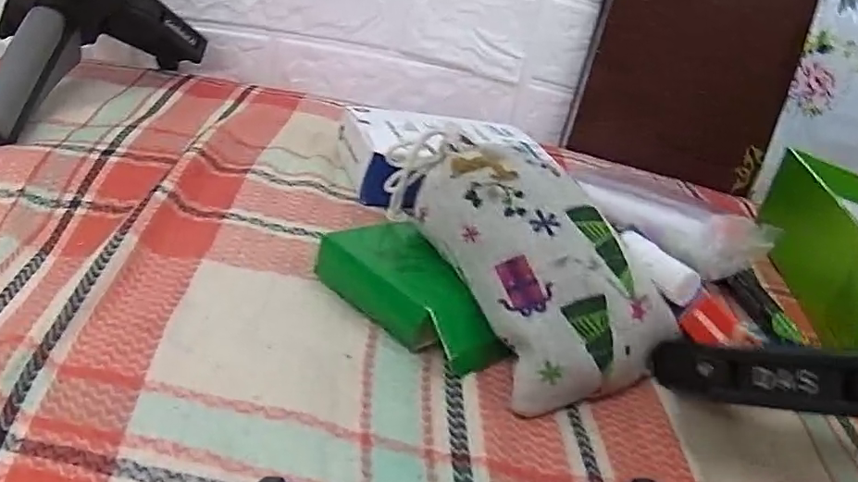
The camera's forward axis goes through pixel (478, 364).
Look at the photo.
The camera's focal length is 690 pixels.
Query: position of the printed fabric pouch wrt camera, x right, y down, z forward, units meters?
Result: (0.035, -0.015, 0.256)
